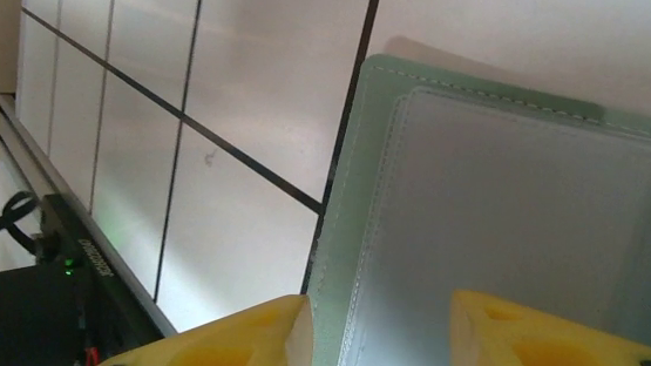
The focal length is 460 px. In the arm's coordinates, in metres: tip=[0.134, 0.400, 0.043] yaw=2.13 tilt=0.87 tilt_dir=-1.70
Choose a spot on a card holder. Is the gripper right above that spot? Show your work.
Card holder: at (522, 211)
Where the gripper would land: (451, 290)
Error right in the image ≈ 0.019 m
Error up in the image ≈ 0.019 m
Image right, in the arm's axes = (cos(yaw), sin(yaw)) = (cos(2.13), sin(2.13)) = (-0.531, 0.848)
Image up, in the arm's axes = (-sin(yaw), cos(yaw)) = (-0.848, -0.531)
Move = error right × image right + error up × image up = 0.019 × (-0.531, 0.848) + 0.019 × (-0.848, -0.531) = (-0.026, 0.006) m
Target = tip + move = (0.134, 0.400) + (-0.026, 0.006) = (0.108, 0.406) m
Length of the move = √((-0.026)² + 0.006²) = 0.027 m
Lined up (within 0.02 m)? 0.027 ≥ 0.02, so no
